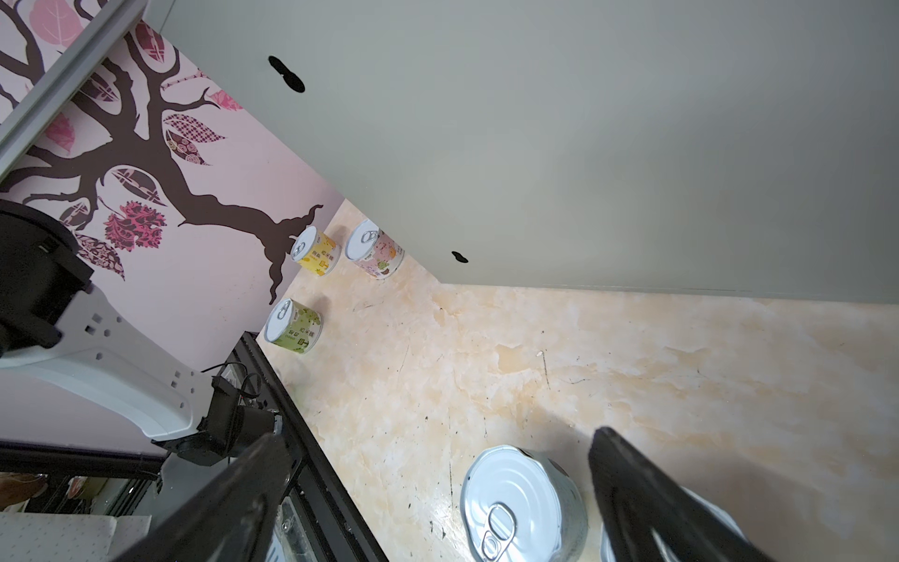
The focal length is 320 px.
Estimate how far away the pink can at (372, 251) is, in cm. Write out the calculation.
Actual size ≈ 9.1 cm
Edge pixels: (352, 233), (394, 270)
Size in pixels = √((394 − 352)² + (270 − 233)²) = 56 px
Distance = focal length × actual size / size in pixels = 320 × 9.1 / 56 = 52.0 cm
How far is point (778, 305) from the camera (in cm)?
23.0
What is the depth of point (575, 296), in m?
0.32
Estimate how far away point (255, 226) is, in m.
0.70
